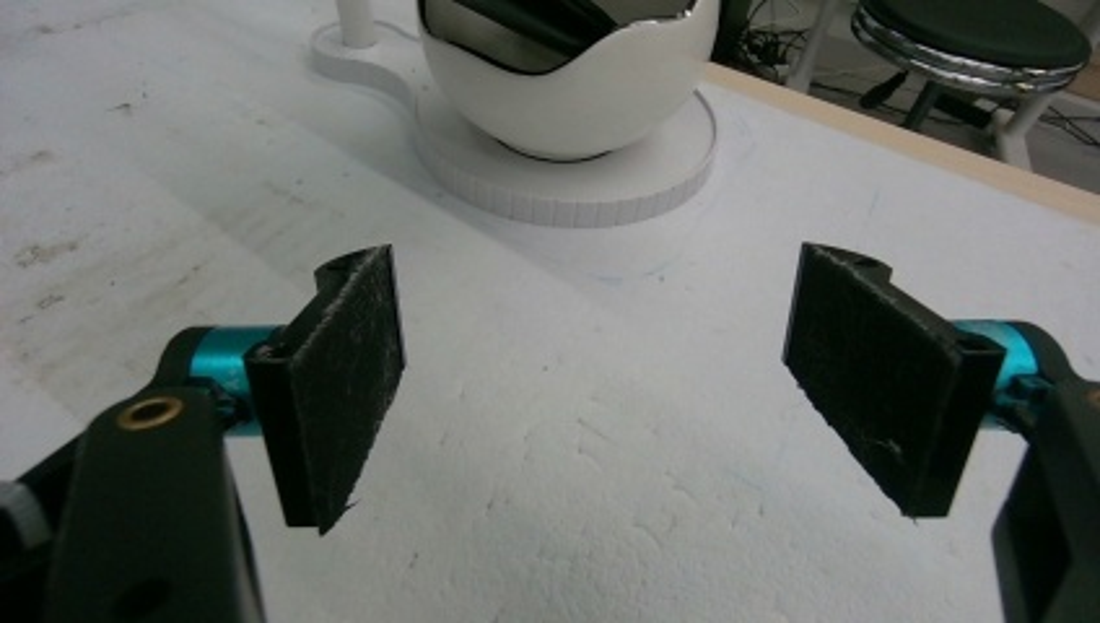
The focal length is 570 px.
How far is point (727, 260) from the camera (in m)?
0.26
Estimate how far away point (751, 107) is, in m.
0.36
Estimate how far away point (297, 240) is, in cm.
24.4
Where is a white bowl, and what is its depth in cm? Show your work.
Pixel: (566, 110)
Edge pixels: (437, 80), (699, 80)
Size in pixels = 699 - 437 = 262 px
Actual size ≈ 11.6 cm
Distance = focal length * actual size / size in pixels = 570 * 11.6 / 262 = 25.2 cm
